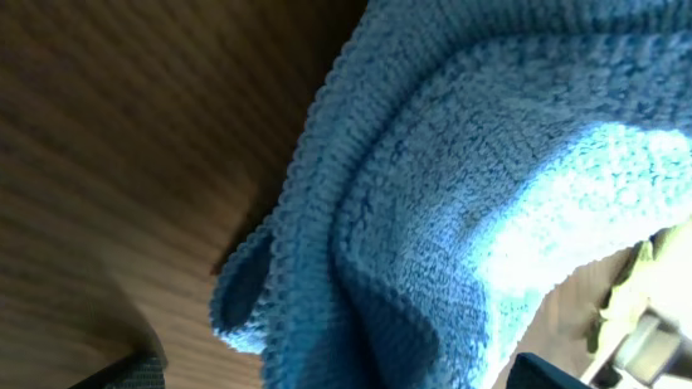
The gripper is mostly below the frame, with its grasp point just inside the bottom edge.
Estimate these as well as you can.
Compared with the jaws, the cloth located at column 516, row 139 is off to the right.
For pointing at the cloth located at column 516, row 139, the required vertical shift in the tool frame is up.
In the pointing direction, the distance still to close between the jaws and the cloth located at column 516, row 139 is 18 mm.
